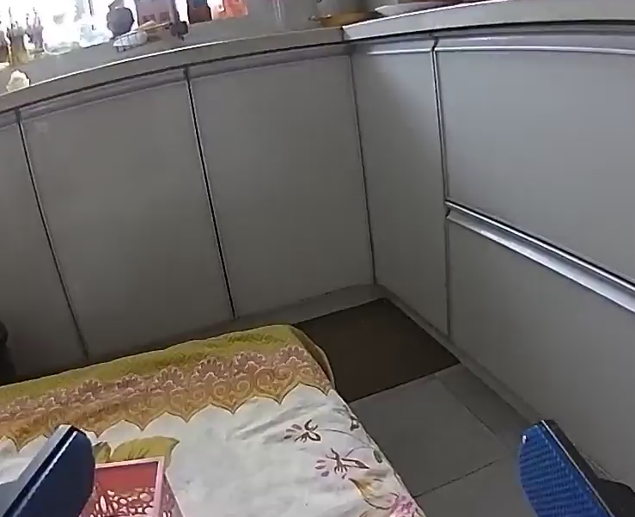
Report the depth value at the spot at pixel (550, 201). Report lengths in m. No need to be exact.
The depth is 0.74 m.

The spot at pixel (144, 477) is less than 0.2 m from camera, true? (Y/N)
N

